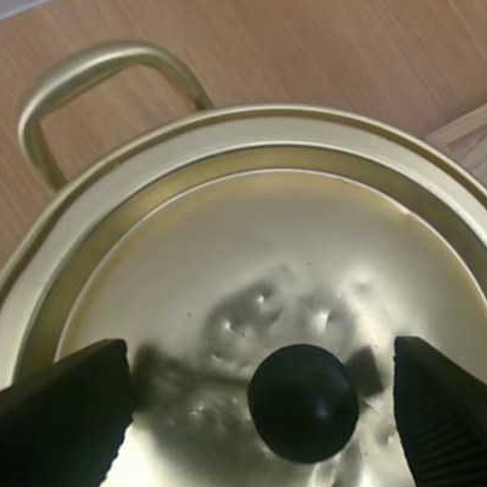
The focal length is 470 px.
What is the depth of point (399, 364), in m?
0.113
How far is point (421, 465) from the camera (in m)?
0.097
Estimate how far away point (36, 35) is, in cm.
21.5
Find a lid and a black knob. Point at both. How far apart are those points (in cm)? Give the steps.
Lid: pixel (247, 232), depth ≈ 14.0 cm
Black knob: pixel (304, 403), depth ≈ 10.3 cm
Gap across the image ≈ 4.2 cm
Depth gap = 14.0 − 10.3 = 3.7 cm
Distance = √(gap across the image² + depth gap²) = √(4.2² + 3.7²) = 5.6 cm
